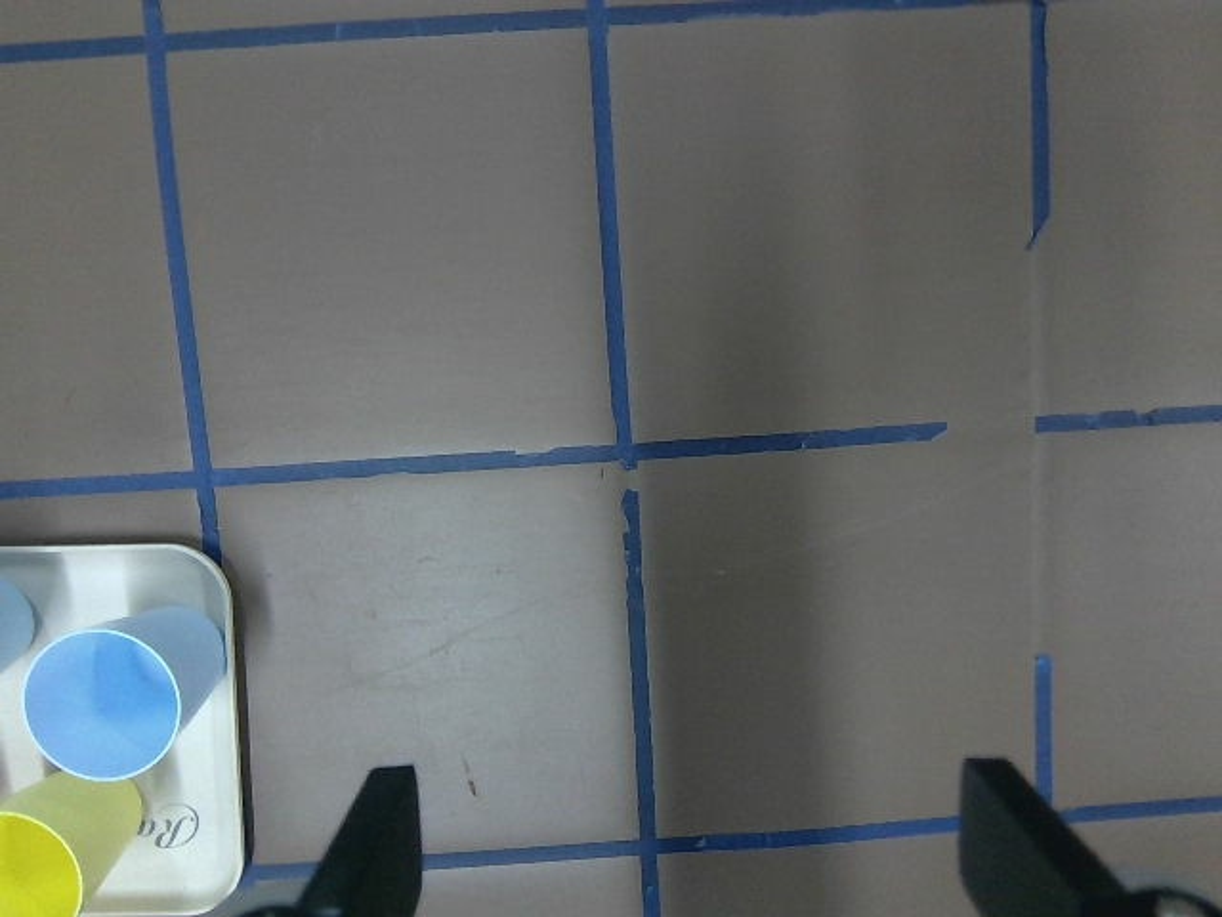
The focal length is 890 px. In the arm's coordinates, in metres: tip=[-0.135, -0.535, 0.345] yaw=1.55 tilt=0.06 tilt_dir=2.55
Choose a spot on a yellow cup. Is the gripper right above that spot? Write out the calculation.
Yellow cup: pixel (69, 826)
Where the gripper would land: (622, 525)
Gap right in the picture ≈ -0.283 m
Gap up in the picture ≈ -0.137 m
Picture right, in the arm's axes = (cos(yaw), sin(yaw)) = (cos(1.55), sin(1.55)) = (0.021, 1.000)
Picture up, in the arm's axes = (-sin(yaw), cos(yaw)) = (-1.000, 0.021)
Move = gap right * picture right + gap up * picture up = -0.283 * (0.021, 1.000) + (-0.137) * (-1.000, 0.021) = (0.131, -0.286) m
Goal = tip + move = (-0.135, -0.535) + (0.131, -0.286) = (-0.004, -0.821) m
Distance to move = sqrt(0.131^2 + (-0.286)^2) = 0.315 m
Lined up (within 0.02 m)? 0.315 >= 0.02, so no
